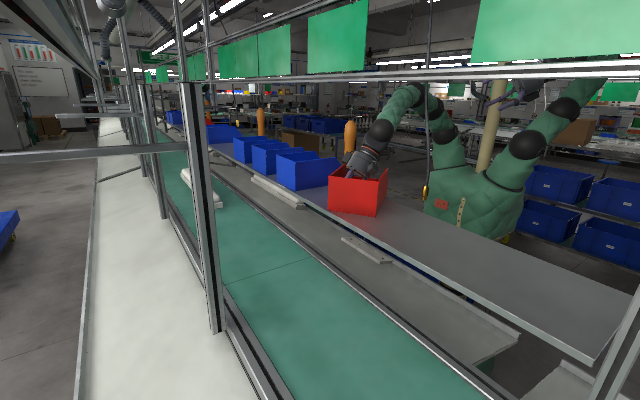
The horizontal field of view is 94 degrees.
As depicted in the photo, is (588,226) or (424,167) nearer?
(588,226)

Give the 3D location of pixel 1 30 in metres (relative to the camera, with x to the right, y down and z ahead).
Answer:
(-9.389, -4.996, 8.778)

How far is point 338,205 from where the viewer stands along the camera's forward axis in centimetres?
90.9

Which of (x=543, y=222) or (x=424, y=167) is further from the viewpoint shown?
(x=424, y=167)

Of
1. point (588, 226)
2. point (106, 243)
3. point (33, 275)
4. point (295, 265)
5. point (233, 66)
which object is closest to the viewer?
point (295, 265)

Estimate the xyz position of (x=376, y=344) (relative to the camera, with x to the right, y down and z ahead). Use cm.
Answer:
(11.7, 30.0, 61.9)

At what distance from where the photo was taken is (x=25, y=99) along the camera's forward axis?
31.095 feet

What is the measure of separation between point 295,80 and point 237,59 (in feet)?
2.236

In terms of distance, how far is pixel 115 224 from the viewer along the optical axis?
1.301 m

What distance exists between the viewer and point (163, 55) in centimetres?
1116.9

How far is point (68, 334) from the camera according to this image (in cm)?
195.8

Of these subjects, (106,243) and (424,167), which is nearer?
(106,243)

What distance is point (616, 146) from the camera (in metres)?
2.474

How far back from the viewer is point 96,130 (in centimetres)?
836.5

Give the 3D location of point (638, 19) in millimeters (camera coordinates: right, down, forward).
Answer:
(458, -260, 428)

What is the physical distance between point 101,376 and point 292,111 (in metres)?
11.419

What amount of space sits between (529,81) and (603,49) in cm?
49.6

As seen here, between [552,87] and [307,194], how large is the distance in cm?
1002.5

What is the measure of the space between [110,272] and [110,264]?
56 mm

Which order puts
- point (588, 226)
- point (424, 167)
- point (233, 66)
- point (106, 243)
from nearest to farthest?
point (106, 243) → point (233, 66) → point (588, 226) → point (424, 167)

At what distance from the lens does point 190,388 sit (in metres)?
0.571

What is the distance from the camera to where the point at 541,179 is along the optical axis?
2.939m

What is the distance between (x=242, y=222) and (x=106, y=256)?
1.603 ft
